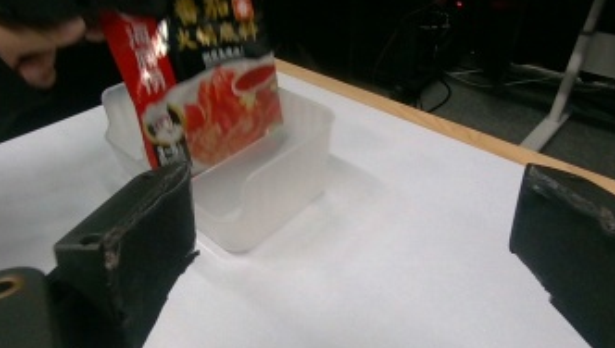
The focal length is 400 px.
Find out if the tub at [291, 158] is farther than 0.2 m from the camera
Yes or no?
Yes.
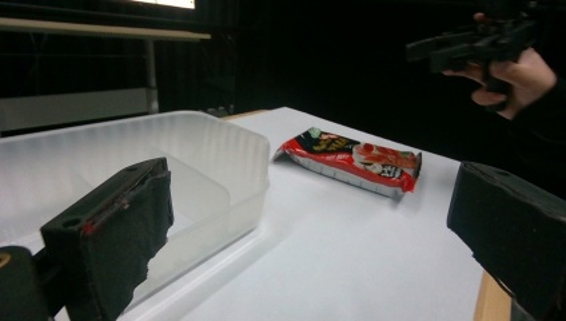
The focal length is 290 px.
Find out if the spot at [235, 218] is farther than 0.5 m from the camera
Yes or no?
No.
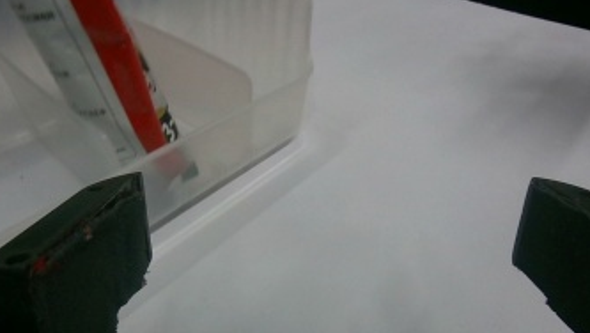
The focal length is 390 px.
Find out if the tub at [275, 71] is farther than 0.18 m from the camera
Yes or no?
Yes.
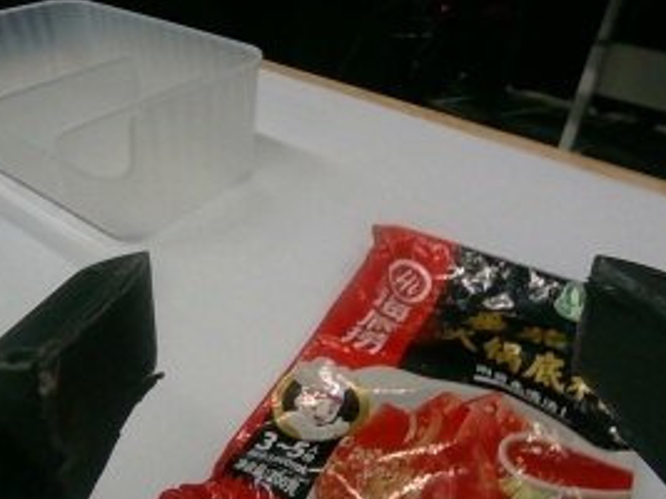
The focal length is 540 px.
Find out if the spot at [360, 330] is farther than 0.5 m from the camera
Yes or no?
No.
